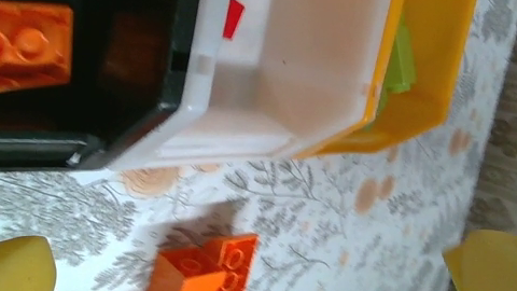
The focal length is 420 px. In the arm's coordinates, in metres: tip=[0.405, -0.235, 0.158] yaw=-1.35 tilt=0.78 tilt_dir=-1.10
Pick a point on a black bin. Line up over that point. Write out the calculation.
Black bin: pixel (9, 152)
Going straight down, the gripper lands at: (84, 143)
Offset right in the picture: about -0.025 m
Offset up in the picture: about 0.002 m
Picture right, in the arm's axes = (cos(yaw), sin(yaw)) = (cos(-1.35), sin(-1.35)) = (0.219, -0.976)
Picture up, in the arm's axes = (-sin(yaw), cos(yaw)) = (0.976, 0.219)
Move = offset right * picture right + offset up * picture up = -0.025 * (0.219, -0.976) + 0.002 * (0.976, 0.219) = (-0.004, 0.025) m
Goal = tip + move = (0.405, -0.235) + (-0.004, 0.025) = (0.401, -0.210) m
Distance to move = sqrt((-0.004)^2 + 0.025^2) = 0.025 m
Already lined up (within 0.02 m)? 0.025 >= 0.02, so no
